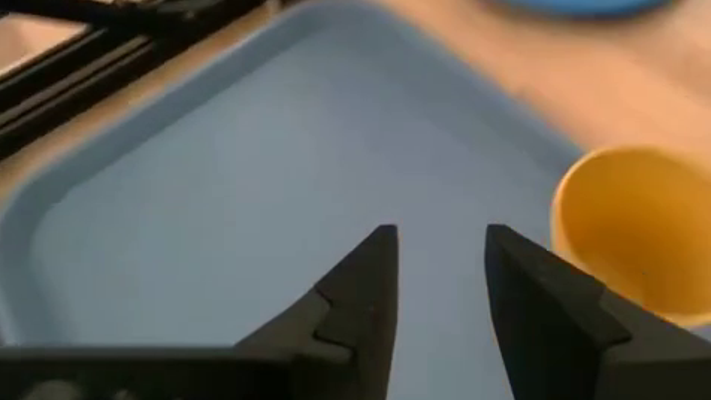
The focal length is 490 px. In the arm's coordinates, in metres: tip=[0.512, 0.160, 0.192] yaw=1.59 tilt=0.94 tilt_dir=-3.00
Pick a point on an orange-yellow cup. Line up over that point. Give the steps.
Orange-yellow cup: pixel (650, 226)
Going straight down, the gripper lands at: (475, 379)
Offset right in the image ≈ 0.093 m
Offset up in the image ≈ 0.060 m
Image right, in the arm's axes = (cos(yaw), sin(yaw)) = (cos(1.59), sin(1.59)) = (-0.019, 1.000)
Image up, in the arm's axes = (-sin(yaw), cos(yaw)) = (-1.000, -0.019)
Move = offset right × image right + offset up × image up = 0.093 × (-0.019, 1.000) + 0.060 × (-1.000, -0.019) = (-0.062, 0.092) m
Target = tip + move = (0.512, 0.160) + (-0.062, 0.092) = (0.450, 0.252) m
Distance to move = √((-0.062)² + 0.092²) = 0.111 m
Lined up before moving (within 0.02 m)? 0.111 ≥ 0.02, so no
